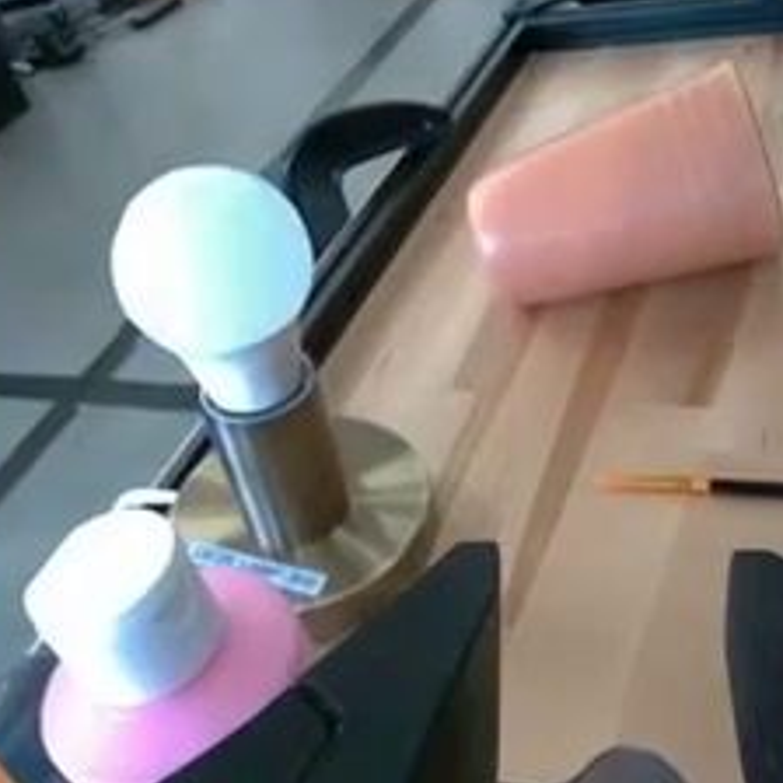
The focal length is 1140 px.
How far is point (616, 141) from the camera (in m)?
0.46
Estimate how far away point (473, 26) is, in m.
3.11
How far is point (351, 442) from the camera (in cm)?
43.4
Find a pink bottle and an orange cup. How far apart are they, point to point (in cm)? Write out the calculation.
Pink bottle: pixel (180, 641), depth ≈ 19.6 cm
Orange cup: pixel (637, 204), depth ≈ 46.6 cm
Offset across the image ≈ 16.7 cm
Depth offset = 46.6 − 19.6 = 27.0 cm
Distance = √(offset across the image² + depth offset²) = √(16.7² + 27.0²) = 31.7 cm
